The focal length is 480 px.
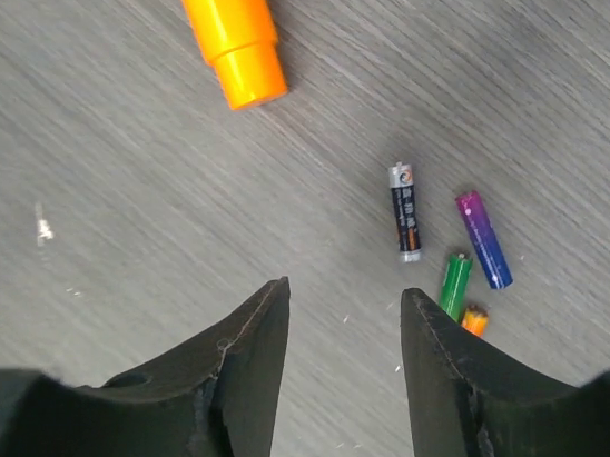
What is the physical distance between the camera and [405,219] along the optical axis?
20.3cm

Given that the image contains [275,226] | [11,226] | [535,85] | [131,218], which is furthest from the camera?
[11,226]

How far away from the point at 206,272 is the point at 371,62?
5.01 inches

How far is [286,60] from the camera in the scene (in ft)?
0.700

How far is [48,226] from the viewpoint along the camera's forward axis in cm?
26.6

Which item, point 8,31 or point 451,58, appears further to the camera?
point 8,31

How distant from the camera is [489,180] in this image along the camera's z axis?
19.9cm

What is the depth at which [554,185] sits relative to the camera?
19.2cm

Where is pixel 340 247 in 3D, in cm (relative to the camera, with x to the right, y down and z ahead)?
(1.7, 0.9, 22.3)

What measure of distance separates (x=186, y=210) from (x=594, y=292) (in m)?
0.192

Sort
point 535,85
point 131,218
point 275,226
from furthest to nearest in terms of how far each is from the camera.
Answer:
point 131,218 → point 275,226 → point 535,85

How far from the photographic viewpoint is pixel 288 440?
252 mm

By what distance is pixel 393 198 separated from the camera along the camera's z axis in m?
0.204

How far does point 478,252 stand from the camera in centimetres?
20.0

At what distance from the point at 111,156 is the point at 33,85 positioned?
0.052 metres

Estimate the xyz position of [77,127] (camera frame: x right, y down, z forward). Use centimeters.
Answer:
(-11.1, -5.0, 24.9)

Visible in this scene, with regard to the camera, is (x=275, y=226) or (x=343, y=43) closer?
(x=343, y=43)

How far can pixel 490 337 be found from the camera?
21.2cm

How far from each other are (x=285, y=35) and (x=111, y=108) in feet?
0.305

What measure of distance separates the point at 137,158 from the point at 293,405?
0.146 meters

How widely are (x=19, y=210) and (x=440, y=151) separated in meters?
0.220

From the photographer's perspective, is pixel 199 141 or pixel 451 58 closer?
pixel 451 58

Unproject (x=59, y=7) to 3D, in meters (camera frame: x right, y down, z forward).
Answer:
(-0.114, -0.104, 0.239)
